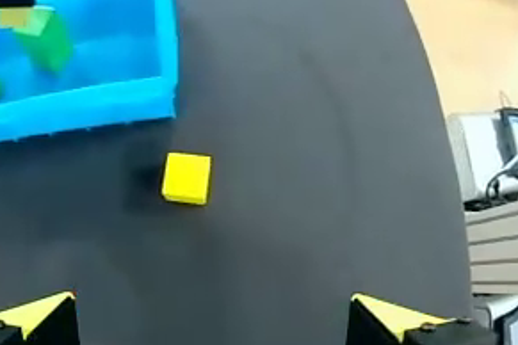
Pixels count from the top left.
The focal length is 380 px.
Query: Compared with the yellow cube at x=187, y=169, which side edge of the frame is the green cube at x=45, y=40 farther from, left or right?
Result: Right
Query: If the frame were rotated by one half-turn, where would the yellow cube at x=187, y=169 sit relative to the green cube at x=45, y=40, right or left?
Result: Left
